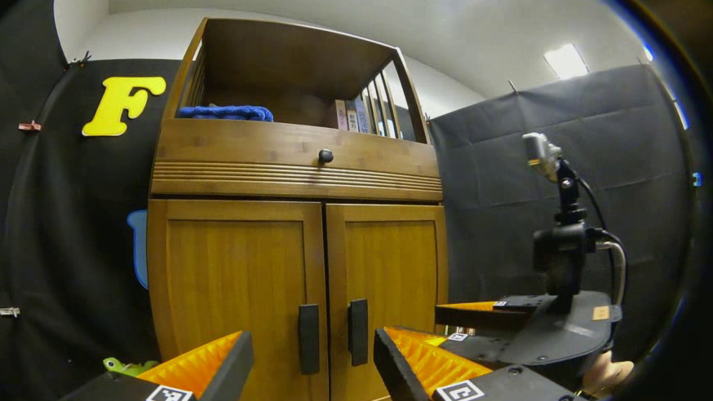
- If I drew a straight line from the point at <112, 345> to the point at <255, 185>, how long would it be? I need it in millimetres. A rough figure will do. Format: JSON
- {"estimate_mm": 828}
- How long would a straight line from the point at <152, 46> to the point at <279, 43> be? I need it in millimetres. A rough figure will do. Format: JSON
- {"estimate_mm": 797}
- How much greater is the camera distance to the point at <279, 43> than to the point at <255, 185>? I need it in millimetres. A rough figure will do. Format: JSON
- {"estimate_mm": 251}
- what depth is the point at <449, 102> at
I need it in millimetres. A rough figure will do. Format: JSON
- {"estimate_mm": 2293}
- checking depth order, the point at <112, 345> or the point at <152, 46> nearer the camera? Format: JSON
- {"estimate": "point at <112, 345>"}
